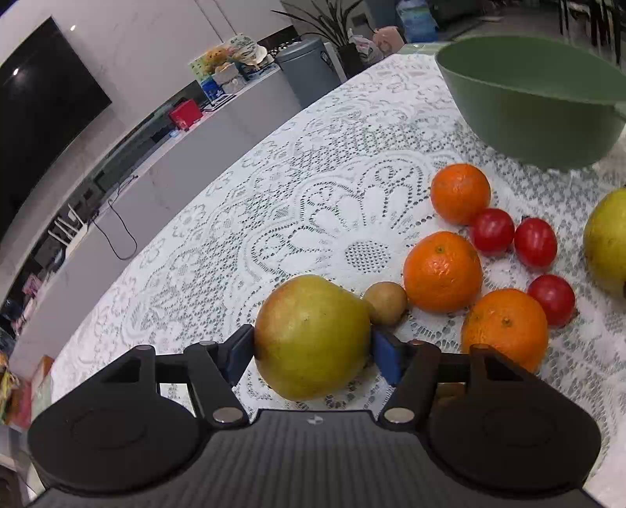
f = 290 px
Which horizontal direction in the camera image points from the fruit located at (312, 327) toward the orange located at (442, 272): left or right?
right
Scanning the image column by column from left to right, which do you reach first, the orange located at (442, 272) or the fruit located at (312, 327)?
the fruit
